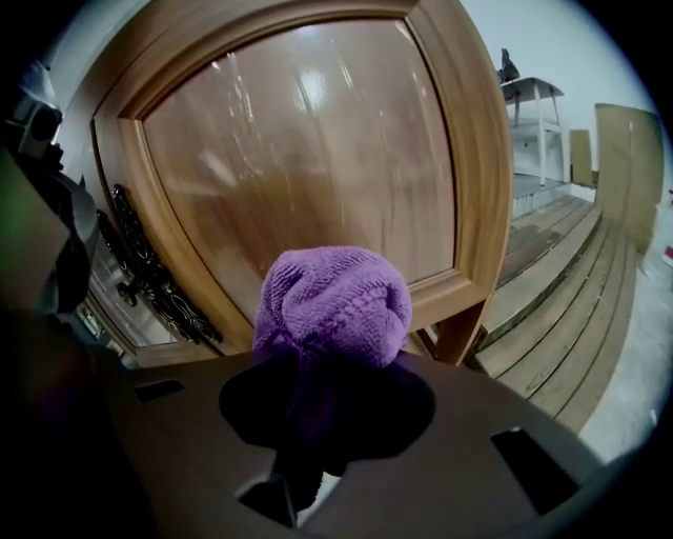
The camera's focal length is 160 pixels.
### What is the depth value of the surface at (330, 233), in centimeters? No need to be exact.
Around 9 cm.

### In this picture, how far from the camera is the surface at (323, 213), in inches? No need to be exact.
Around 3 in.

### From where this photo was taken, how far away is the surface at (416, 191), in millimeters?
The depth is 85 mm.

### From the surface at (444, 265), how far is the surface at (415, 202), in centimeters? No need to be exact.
Estimated: 6 cm.

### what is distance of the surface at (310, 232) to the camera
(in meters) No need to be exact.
Its depth is about 0.09 m.

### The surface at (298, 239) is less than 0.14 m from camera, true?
yes

